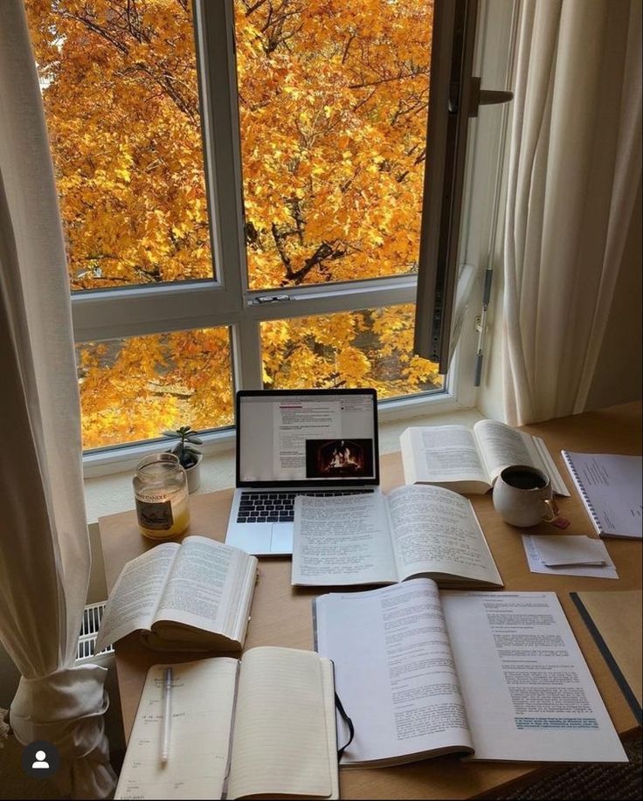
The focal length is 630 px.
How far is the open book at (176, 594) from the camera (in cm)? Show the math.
Opposite edges: (108, 594), (253, 594)
True size: about 20.2 cm
Size in pixels = 253 - 108 = 145 px
Depth = focal length * true size / size in pixels = 630 * 20.2 / 145 = 87.8 cm
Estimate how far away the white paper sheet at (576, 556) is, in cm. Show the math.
Opposite edges: (525, 553), (611, 559)
True size: about 12.9 cm
Size in pixels = sqrt((611 - 525)^2 + (559 - 553)^2) = 86 px
Depth = focal length * true size / size in pixels = 630 * 12.9 / 86 = 94.5 cm
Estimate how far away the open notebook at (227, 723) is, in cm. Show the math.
Opposite edges: (129, 736), (337, 734)
True size: about 23.0 cm
Size in pixels = sqrt((337 - 129)^2 + (736 - 734)^2) = 208 px
Depth = focal length * true size / size in pixels = 630 * 23.0 / 208 = 69.7 cm
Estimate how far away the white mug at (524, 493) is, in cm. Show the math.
Opposite edges: (492, 496), (553, 496)
True size: about 9.9 cm
Size in pixels = 553 - 492 = 61 px
Depth = focal length * true size / size in pixels = 630 * 9.9 / 61 = 102.2 cm
